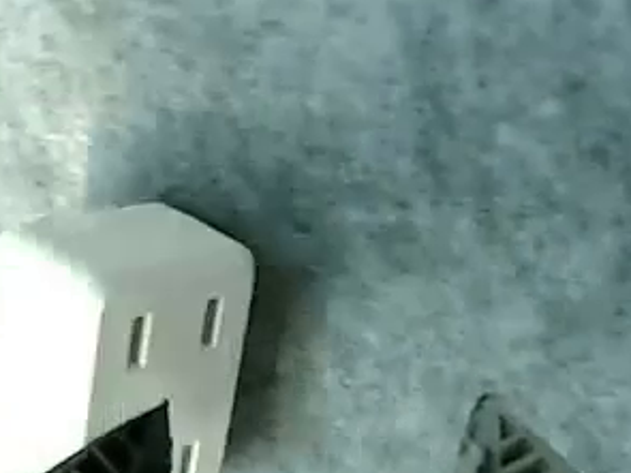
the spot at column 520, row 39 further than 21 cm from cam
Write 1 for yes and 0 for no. 0
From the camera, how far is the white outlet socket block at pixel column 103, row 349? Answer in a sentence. Looking through the camera, the white outlet socket block at pixel column 103, row 349 is about 11.3 cm away.
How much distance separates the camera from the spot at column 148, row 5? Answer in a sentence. The picture puts the spot at column 148, row 5 at a depth of 12.4 cm.
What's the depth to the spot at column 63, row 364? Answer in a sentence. In camera coordinates, the spot at column 63, row 364 has a depth of 11.6 cm.
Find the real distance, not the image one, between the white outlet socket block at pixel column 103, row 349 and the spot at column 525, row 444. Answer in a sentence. The actual distance between the white outlet socket block at pixel column 103, row 349 and the spot at column 525, row 444 is close to 5.1 cm.
